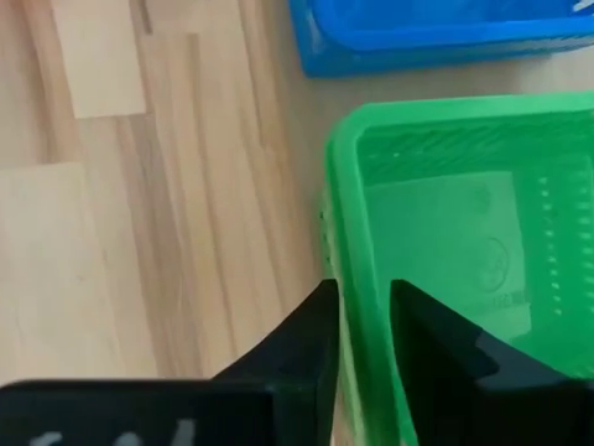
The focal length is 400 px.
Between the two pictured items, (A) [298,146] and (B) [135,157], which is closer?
(B) [135,157]

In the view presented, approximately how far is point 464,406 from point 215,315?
23.4cm

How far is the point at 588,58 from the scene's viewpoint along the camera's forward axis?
14.31 inches

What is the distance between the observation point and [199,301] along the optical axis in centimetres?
27.7

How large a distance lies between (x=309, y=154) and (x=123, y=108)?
0.125m

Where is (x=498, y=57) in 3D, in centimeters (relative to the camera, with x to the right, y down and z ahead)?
(17.3, -14.2, 33.1)

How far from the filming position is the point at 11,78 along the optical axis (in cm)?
25.3

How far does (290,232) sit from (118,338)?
0.130m

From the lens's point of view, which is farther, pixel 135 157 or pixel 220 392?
pixel 135 157

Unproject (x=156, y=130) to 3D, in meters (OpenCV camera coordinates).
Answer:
(-0.091, -0.060, 0.271)

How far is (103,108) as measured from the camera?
0.264 m

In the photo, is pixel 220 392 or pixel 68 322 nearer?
pixel 220 392

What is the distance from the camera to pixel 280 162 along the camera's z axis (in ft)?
0.952

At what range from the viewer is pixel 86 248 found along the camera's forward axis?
10.27 inches

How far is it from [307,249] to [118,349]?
0.138 m

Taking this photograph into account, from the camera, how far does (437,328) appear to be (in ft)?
0.245

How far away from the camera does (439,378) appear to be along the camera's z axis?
0.071m
